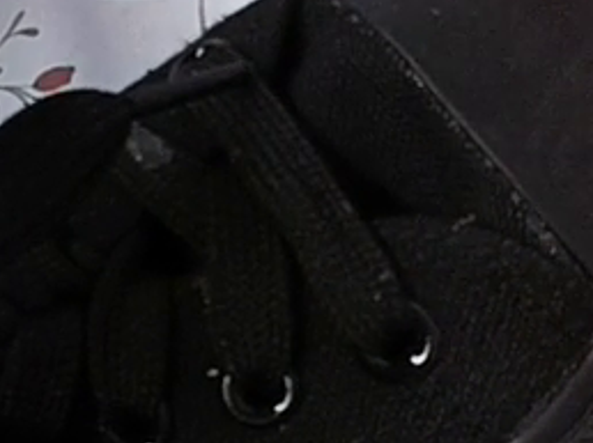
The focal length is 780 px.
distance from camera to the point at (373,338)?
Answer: Approximately 8.1 centimetres.
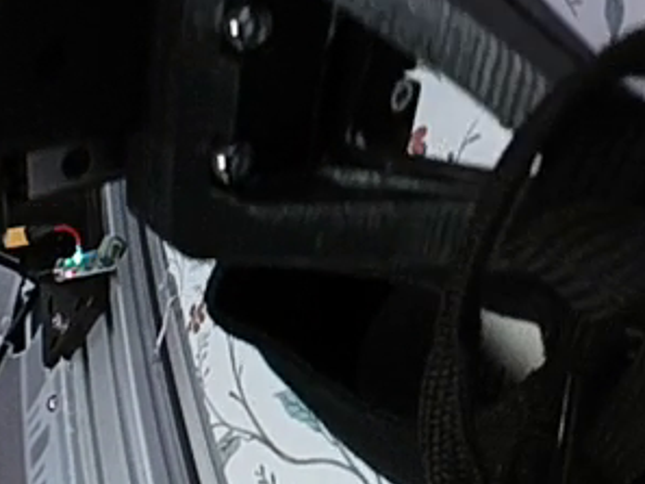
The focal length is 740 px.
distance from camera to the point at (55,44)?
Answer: Approximately 10.1 centimetres.
